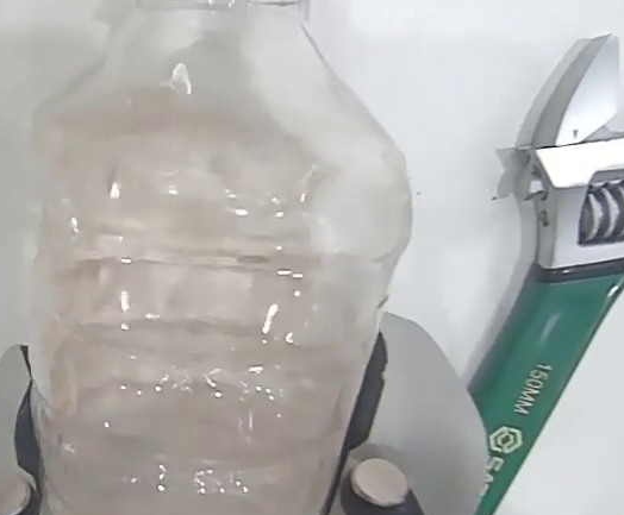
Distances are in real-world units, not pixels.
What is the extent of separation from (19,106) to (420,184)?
90 millimetres

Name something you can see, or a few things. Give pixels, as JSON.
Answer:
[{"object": "bottle", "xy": [218, 226]}]

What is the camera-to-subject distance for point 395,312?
0.469 feet

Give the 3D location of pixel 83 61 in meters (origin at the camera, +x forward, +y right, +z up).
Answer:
(0.123, -0.049, 0.042)

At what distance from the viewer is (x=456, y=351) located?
5.78 inches

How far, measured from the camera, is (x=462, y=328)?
14.5cm

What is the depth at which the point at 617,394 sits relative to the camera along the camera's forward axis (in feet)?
0.498

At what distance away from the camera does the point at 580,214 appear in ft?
0.429

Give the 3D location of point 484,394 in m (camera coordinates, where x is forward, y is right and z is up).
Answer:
(0.142, 0.040, -0.033)

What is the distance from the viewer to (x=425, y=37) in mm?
129

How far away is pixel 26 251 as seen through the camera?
5.16 inches

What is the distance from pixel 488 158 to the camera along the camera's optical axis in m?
0.136
